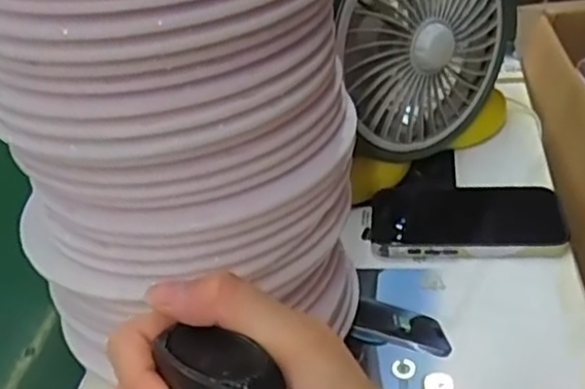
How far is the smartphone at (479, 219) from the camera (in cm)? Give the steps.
Opposite edges: (370, 224), (565, 224)
Real size across the line of sight ≈ 15.9 cm
Size in the image = 565 − 370 = 195 px
Focal length ≈ 670 px
Depth = focal length × real size ÷ size in the image = 670 × 15.9 ÷ 195 = 54.6 cm
